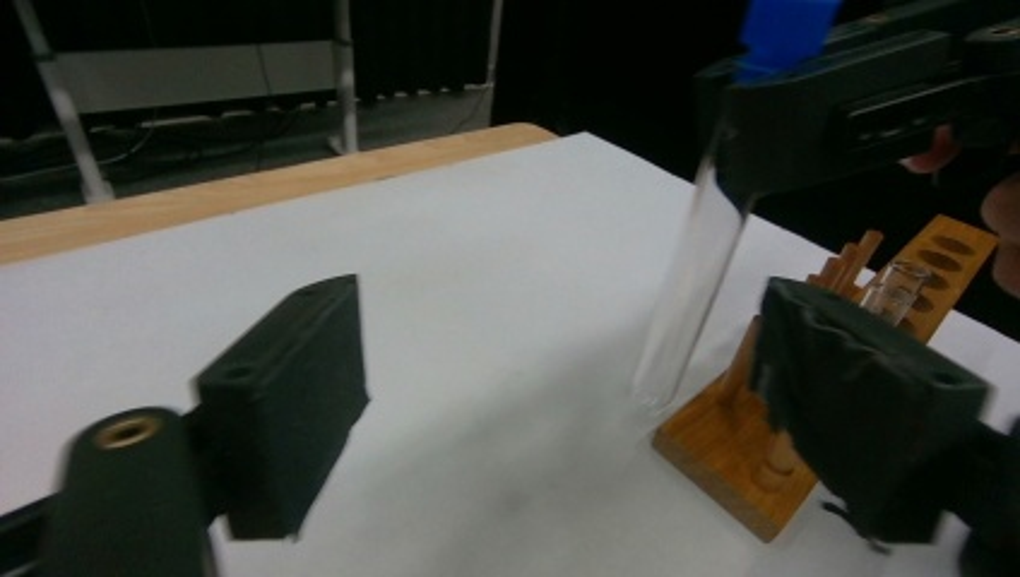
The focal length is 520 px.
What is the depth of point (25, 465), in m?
0.220
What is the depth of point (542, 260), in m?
0.394
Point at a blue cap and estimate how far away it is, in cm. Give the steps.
Location: (787, 25)
Edges: (742, 40), (823, 40)
Size in pixels = 823 − 742 = 81 px
True size ≈ 1.6 cm
Depth = focal length × true size ÷ size in pixels = 520 × 1.6 ÷ 81 = 10.3 cm
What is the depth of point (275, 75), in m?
1.626
